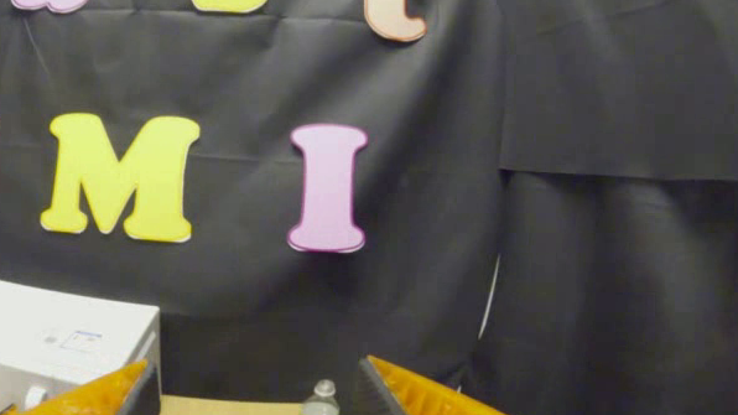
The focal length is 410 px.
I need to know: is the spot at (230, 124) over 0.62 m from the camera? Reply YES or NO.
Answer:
YES
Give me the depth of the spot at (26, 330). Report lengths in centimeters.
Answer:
Approximately 40.5 cm
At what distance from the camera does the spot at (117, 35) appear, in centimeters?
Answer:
Approximately 68.3 cm
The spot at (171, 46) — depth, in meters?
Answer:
Approximately 0.731 m
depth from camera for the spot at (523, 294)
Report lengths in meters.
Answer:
Approximately 0.829 m
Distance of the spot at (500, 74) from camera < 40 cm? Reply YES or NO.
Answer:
NO
